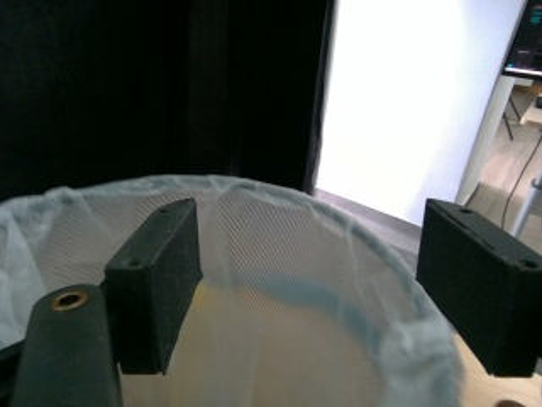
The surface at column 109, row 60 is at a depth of 51.9 inches.
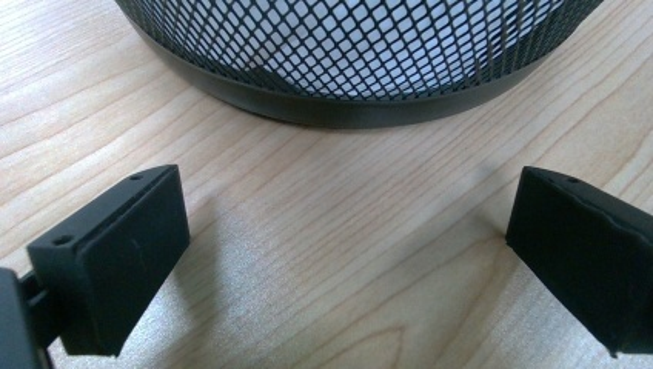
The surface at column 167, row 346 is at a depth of 3.3 inches.
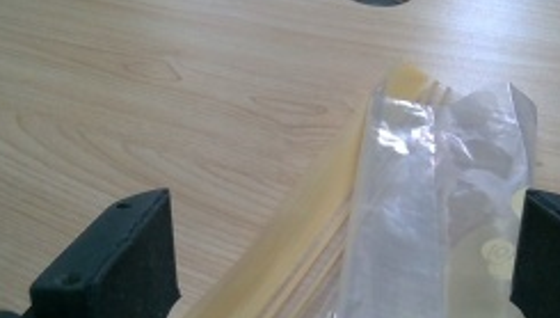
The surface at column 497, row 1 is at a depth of 12.3 inches.
